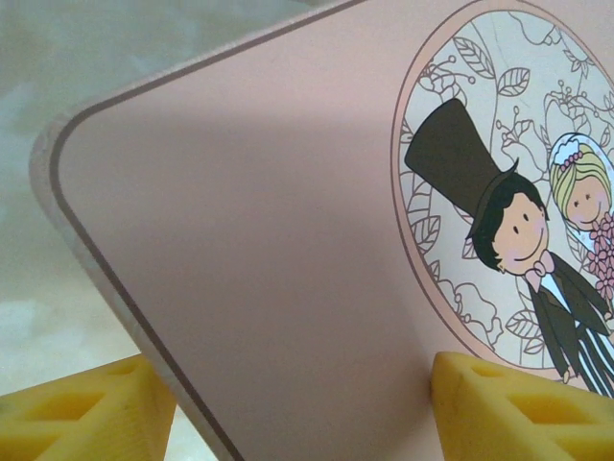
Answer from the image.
What is the depth value of pixel (374, 282)? -> It's roughly 9.0 centimetres from the lens.
What is the depth value of pixel (526, 420)? -> Depth: 6.1 centimetres.
Pixel (588, 278) is how far from the camera? -> About 12.6 centimetres.
Would pixel (312, 106) be farther from the viewpoint than pixel (499, 90)? True or false? -> false
What's the distance from my viewpoint to pixel (153, 438)? -> Close to 8.1 centimetres.
Along the viewing direction, how far away is pixel (458, 416)? -> The camera is 7.9 centimetres from pixel (458, 416).
How far is pixel (153, 438) to pixel (458, 416)? -> About 6.5 centimetres, straight-line.
